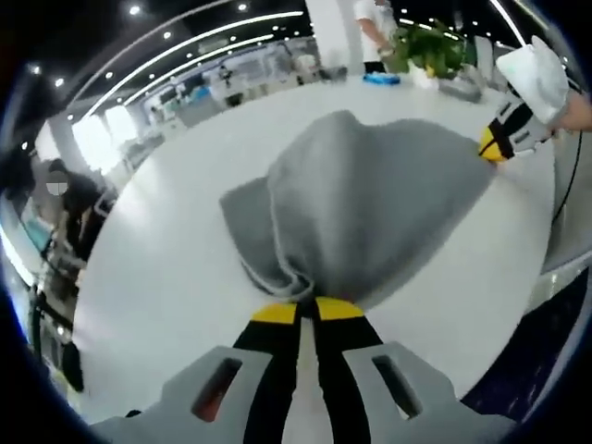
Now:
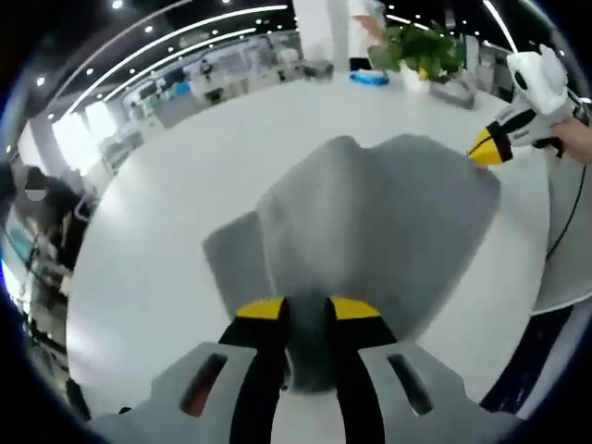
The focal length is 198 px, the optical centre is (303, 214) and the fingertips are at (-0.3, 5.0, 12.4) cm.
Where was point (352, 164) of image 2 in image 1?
[351, 135]
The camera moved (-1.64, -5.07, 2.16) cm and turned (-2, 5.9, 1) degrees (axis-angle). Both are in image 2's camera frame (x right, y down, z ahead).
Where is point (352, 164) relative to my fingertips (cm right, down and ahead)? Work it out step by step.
In image 1: (351, 135)
Lens distortion: too large to triangulate
Depth ≈ 17.1 cm
Right of the camera ≈ 4.5 cm
Down from the camera ≈ -4.6 cm
Offset = (right, down, depth) - fingertips = (4.5, -4.6, 17.1) - (-0.3, 5.0, 12.4) = (4.8, -9.6, 4.7) cm
Between the fingers? no
